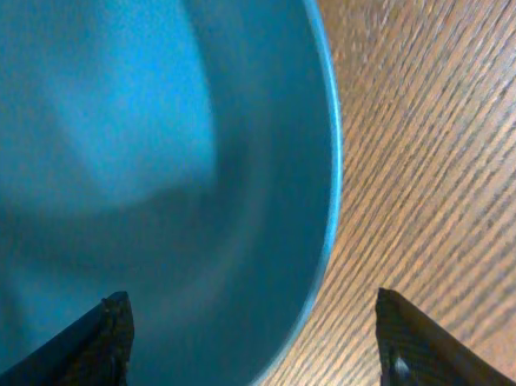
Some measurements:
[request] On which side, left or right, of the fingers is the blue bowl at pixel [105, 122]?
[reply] Left
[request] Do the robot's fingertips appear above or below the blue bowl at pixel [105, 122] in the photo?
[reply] Below
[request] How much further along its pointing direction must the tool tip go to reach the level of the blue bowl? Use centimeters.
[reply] About 6.7 centimetres
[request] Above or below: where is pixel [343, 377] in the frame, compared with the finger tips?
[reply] Below
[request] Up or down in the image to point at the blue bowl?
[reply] Up
